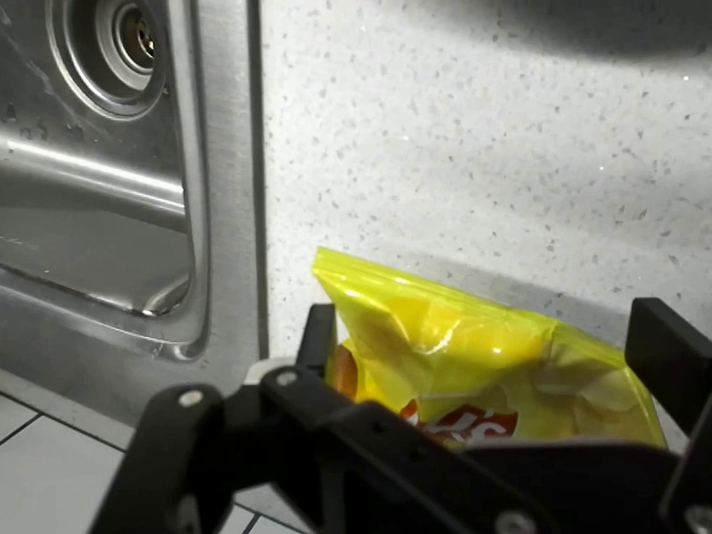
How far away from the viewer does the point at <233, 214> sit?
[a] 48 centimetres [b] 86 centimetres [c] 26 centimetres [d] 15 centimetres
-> c
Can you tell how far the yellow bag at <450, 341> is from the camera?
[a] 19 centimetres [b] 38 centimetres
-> a
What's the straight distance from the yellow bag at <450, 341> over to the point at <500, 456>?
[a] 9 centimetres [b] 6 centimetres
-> a
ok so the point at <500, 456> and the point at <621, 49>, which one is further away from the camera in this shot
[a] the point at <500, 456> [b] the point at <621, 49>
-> b
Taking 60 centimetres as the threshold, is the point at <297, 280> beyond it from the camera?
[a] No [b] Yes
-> a
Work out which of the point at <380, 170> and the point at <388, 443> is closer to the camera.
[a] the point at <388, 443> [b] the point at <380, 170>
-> a
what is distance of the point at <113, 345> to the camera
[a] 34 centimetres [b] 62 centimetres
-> a
